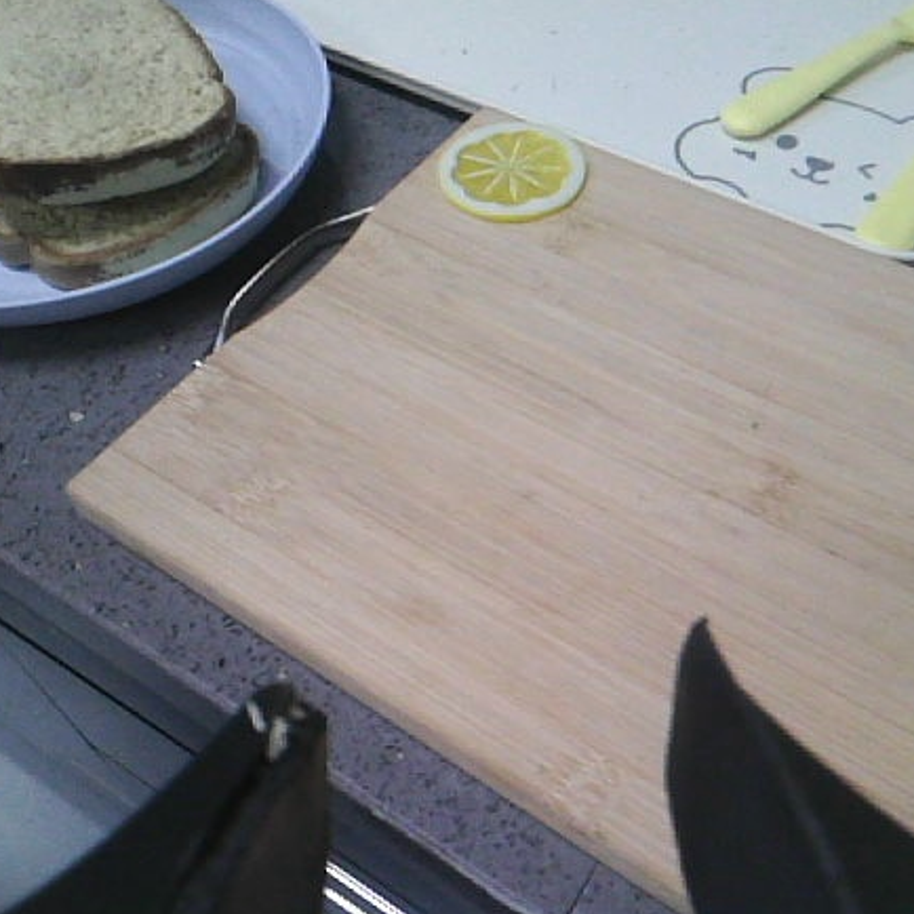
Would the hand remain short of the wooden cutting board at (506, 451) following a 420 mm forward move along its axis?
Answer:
no
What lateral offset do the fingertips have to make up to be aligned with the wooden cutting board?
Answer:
right by 7 mm
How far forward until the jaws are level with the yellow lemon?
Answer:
approx. 327 mm
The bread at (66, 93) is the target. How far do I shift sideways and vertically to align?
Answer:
left by 154 mm, then up by 65 mm
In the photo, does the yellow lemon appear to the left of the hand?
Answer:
no
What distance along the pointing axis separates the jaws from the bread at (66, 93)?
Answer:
approx. 310 mm
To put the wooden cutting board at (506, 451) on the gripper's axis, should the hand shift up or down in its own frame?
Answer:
down
